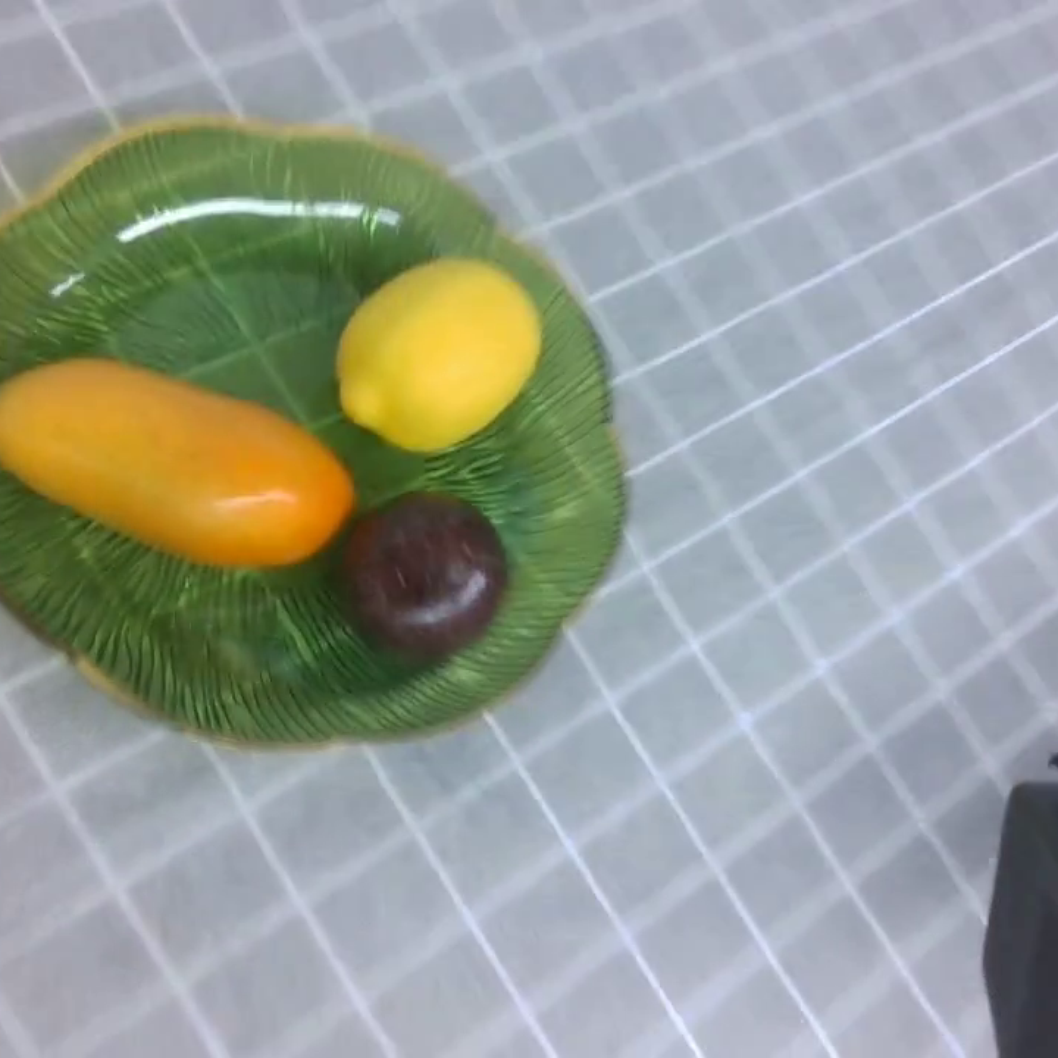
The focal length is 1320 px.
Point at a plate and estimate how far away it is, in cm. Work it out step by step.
Pixel: (190, 262)
Edge pixels: (17, 211), (541, 658)
Span in pixels = √((541 − 17)² + (658 − 211)²) = 689 px
Actual span ≈ 25.0 cm
Depth = focal length × actual span / span in pixels = 1320 × 25.0 / 689 = 47.9 cm
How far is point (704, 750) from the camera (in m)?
0.56
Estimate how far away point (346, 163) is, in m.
0.54
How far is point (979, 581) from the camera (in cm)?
65.8
